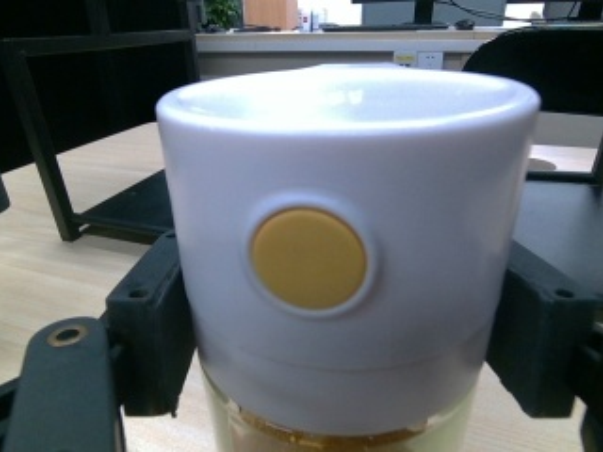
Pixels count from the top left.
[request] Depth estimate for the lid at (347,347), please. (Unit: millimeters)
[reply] 65 millimeters
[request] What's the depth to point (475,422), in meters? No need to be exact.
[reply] 0.18 meters
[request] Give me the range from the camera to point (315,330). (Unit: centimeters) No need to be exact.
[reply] 6 centimeters
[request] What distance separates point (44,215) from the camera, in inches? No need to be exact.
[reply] 15 inches
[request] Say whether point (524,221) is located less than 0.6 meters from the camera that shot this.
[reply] yes
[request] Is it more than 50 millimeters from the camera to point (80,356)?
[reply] yes
